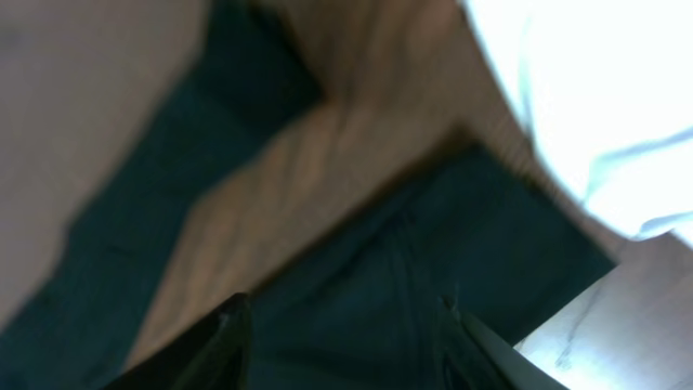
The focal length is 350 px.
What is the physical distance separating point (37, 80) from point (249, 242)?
0.220 metres

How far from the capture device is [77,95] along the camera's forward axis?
10.51 inches

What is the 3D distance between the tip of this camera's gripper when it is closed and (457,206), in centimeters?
13.0

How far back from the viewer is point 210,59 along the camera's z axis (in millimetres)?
236

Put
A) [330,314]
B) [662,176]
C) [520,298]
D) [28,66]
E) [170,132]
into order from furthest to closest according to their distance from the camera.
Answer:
[28,66] → [170,132] → [330,314] → [520,298] → [662,176]

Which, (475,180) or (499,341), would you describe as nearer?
(499,341)

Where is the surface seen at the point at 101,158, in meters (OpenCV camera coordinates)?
(-0.185, -0.026, 0.266)

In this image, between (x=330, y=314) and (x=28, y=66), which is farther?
(x=28, y=66)

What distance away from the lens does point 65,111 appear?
27.1 centimetres

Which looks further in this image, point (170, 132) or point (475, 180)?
point (170, 132)

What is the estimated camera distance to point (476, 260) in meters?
0.203

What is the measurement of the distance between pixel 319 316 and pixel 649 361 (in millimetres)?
183

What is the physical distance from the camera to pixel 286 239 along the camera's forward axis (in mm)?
232

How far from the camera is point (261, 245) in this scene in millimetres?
237

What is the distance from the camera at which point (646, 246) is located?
18.1cm

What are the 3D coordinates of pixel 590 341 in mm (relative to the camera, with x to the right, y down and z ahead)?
(136, 82, 191)

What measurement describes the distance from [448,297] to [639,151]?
0.404 ft

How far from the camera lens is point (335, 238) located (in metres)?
0.223

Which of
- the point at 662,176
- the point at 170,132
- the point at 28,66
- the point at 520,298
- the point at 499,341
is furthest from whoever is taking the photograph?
the point at 28,66

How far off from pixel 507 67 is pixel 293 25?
129 millimetres

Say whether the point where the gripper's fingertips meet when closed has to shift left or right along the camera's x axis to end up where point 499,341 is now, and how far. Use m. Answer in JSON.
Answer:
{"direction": "right", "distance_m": 0.032}

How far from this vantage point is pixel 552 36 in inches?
7.09

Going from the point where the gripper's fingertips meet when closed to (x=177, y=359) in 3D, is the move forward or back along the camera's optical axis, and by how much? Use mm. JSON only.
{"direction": "back", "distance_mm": 34}

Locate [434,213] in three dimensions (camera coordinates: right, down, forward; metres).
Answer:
(0.054, 0.012, 0.207)

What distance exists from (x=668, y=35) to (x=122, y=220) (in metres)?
0.351

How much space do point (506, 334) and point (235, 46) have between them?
9.64 inches

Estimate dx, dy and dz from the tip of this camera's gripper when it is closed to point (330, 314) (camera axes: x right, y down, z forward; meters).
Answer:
(-0.008, 0.044, 0.133)
